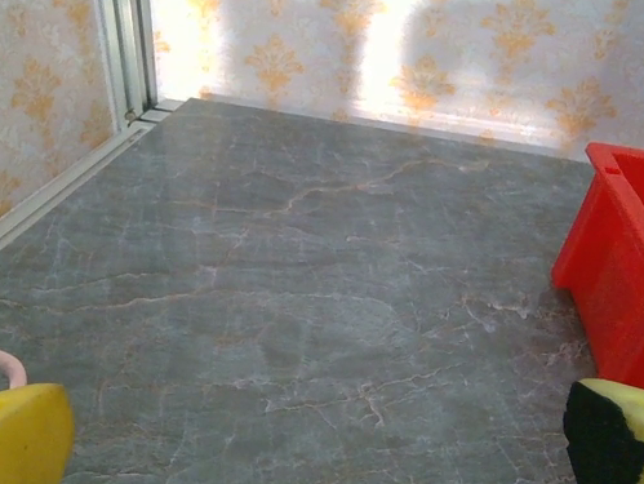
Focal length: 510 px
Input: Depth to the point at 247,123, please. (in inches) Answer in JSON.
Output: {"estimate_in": 18.0}
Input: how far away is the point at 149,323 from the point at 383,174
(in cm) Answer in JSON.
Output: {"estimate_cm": 22.0}
